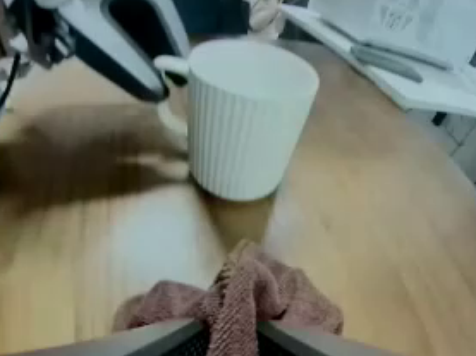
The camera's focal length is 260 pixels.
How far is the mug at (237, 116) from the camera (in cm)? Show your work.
Physical size ~ 12.4 cm
Edges: (237, 40), (237, 200)
Size in the image = 200 - 40 = 160 px
Depth = focal length * physical size / size in the image = 260 * 12.4 / 160 = 20.1 cm
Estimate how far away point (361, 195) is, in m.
0.24
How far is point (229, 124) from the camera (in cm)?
16.5
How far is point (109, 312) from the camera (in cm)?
14.7
